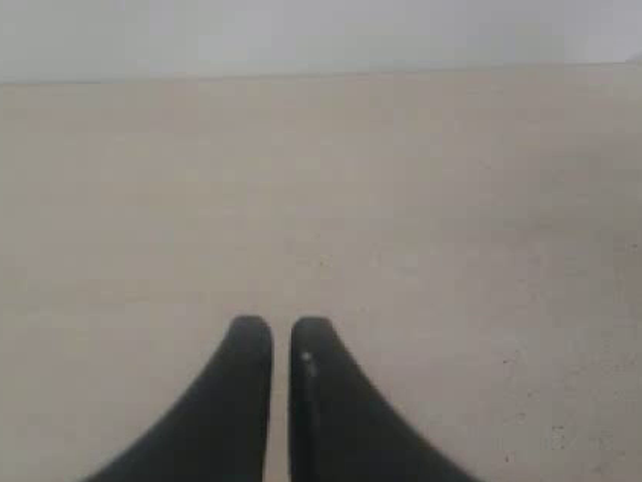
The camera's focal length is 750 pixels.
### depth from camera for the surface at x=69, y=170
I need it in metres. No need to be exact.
Approximately 0.52 metres

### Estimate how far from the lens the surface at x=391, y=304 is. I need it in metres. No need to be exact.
Approximately 0.40 metres

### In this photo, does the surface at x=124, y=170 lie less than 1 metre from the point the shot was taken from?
Yes

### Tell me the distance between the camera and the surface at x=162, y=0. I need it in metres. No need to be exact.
Approximately 0.62 metres

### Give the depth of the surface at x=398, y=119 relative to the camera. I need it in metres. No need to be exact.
Approximately 0.59 metres

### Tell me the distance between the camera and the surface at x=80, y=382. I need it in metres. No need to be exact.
Approximately 0.35 metres

